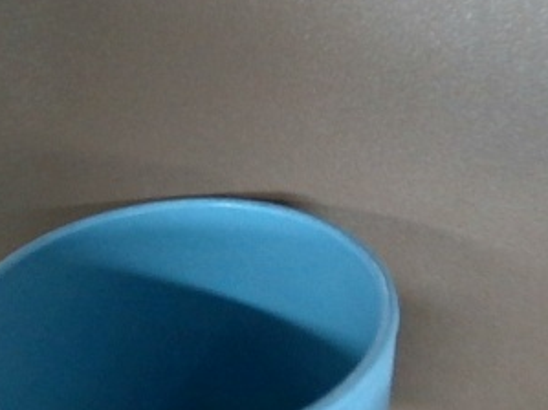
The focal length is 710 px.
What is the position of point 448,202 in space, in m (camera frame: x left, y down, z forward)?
(-0.037, -0.001, 0.155)

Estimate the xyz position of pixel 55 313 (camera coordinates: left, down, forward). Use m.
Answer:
(0.046, 0.023, 0.148)

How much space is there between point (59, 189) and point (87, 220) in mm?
10

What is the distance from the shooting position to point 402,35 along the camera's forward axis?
14.2 centimetres

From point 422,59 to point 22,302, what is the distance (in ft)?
0.309

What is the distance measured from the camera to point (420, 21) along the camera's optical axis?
0.141 meters

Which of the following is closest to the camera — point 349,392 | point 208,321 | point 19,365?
point 349,392

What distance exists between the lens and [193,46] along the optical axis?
0.141m

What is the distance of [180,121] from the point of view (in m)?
0.147

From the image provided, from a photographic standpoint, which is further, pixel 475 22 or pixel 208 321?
pixel 208 321

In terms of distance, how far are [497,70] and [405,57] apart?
19 millimetres

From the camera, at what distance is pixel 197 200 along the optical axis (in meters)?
0.153

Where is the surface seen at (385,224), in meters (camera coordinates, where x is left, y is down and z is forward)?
(-0.024, 0.004, 0.157)

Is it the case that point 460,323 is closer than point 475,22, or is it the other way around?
point 475,22

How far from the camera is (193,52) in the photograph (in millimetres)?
142

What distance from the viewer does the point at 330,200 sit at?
155 millimetres

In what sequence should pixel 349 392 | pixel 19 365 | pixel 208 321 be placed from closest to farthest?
pixel 349 392 < pixel 19 365 < pixel 208 321

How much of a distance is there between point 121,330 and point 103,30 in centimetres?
6.6

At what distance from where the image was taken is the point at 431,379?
0.567 ft

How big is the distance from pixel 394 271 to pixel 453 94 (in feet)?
0.136

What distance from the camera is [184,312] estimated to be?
162 millimetres

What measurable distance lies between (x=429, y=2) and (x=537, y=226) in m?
0.055

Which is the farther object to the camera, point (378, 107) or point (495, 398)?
point (495, 398)
